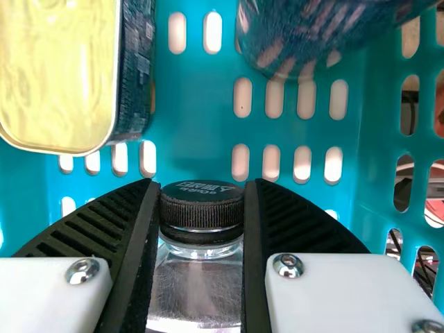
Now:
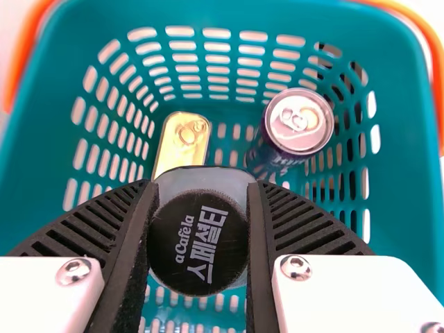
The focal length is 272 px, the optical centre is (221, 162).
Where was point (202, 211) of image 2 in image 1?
moved
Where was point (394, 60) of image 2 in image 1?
out of view
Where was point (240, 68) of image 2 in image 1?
out of view
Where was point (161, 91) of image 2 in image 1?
out of view
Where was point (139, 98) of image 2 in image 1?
out of view
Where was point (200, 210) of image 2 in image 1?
moved
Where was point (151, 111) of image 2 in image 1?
out of view
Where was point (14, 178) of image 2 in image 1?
out of view
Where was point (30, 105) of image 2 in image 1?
out of view
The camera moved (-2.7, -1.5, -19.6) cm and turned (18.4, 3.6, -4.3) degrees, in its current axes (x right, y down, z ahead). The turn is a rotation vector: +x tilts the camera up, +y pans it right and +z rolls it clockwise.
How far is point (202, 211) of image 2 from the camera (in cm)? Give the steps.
Same point in image 1: it moved, so can't triangulate
Estimated depth ≈ 10.3 cm
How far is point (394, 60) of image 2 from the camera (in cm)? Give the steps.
Same point in image 1: out of view, so can't triangulate
Estimated depth ≈ 19.0 cm
